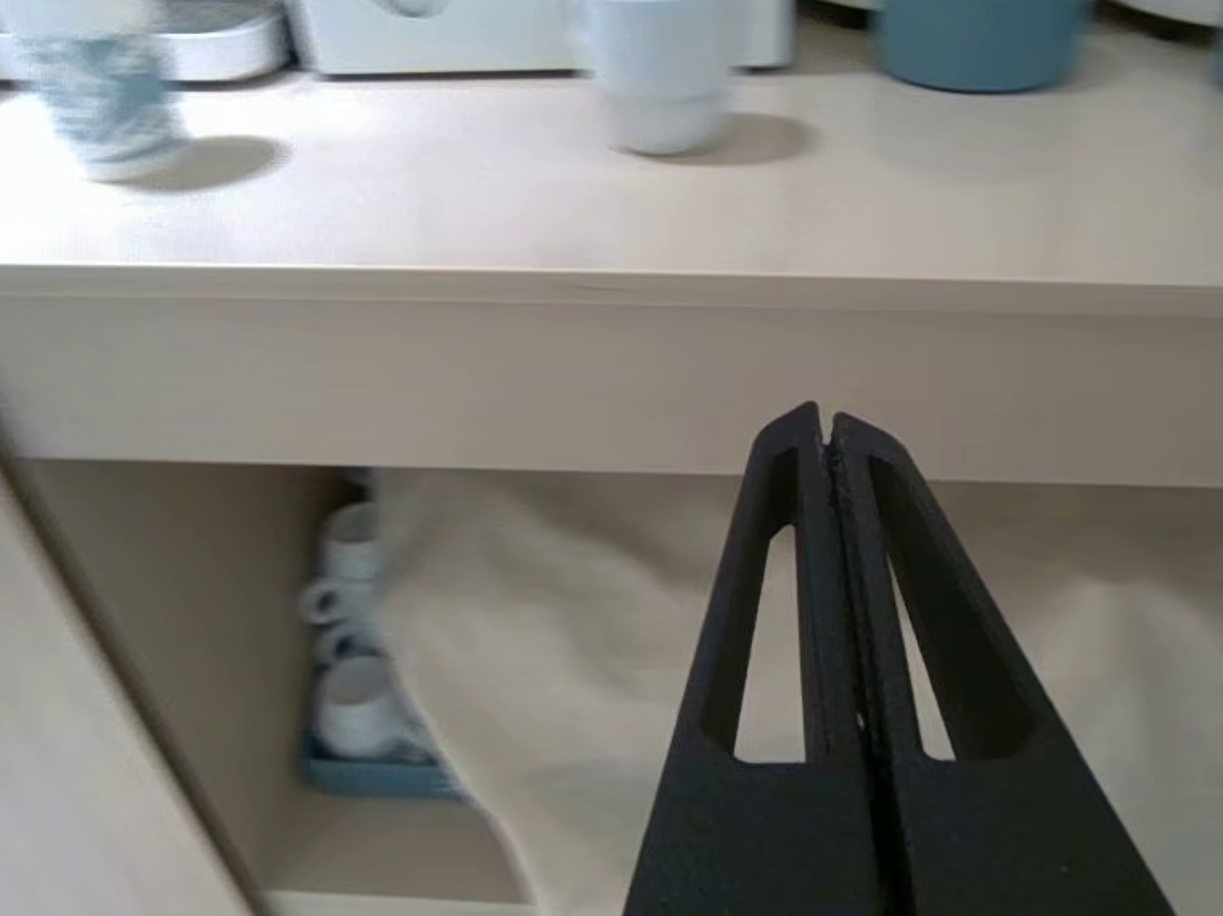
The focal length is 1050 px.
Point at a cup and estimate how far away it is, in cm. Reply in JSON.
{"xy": [651, 8], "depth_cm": 45.9}
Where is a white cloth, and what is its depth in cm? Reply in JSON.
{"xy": [1188, 600], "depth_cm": 67.1}
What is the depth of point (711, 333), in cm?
42.7
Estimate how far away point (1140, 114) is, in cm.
55.3
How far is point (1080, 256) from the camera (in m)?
0.422
